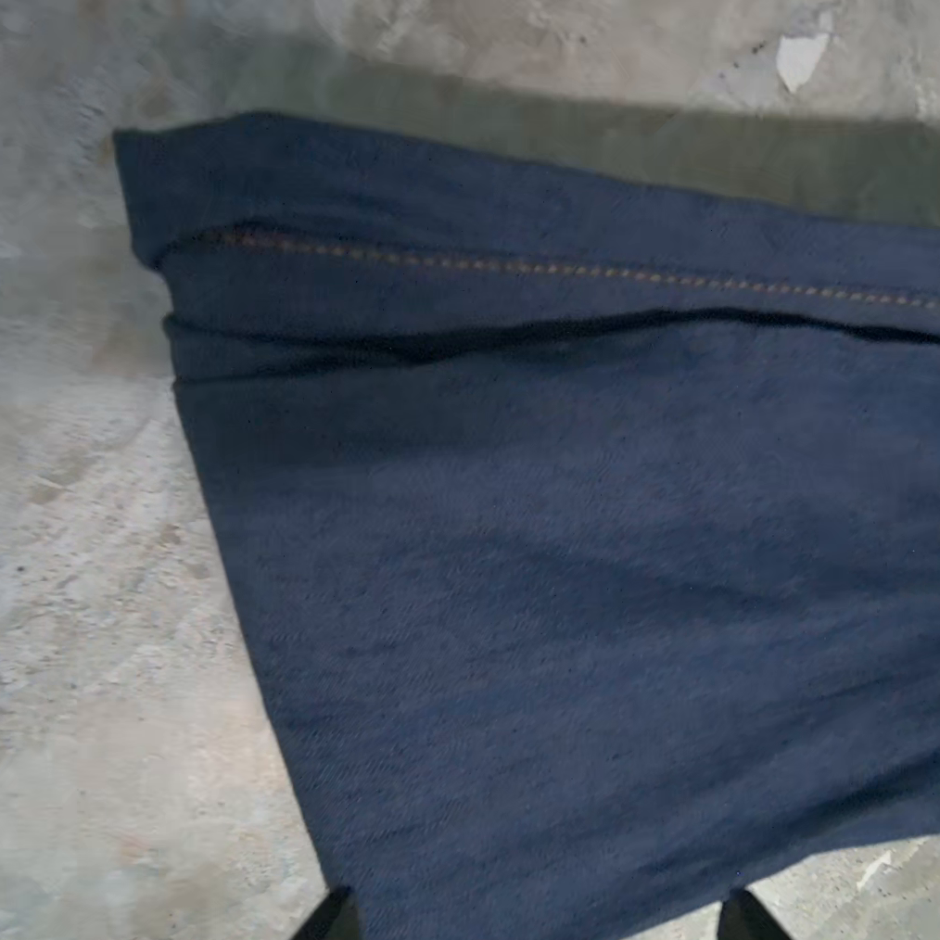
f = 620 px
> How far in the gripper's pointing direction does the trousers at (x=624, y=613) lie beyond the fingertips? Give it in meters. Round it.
roughly 0.11 meters
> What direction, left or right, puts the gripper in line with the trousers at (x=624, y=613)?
right
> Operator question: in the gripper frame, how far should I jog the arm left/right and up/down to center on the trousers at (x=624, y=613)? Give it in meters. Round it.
right: 0.03 meters / down: 0.02 meters
